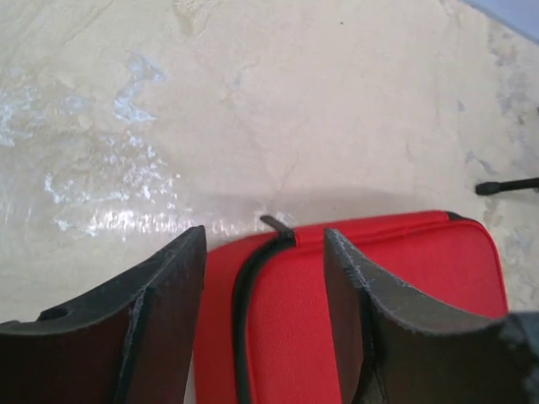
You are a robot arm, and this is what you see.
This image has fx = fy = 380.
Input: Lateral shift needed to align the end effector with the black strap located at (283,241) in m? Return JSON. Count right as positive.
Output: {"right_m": 0.008}
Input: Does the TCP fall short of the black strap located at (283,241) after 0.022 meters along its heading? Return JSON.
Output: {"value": true}
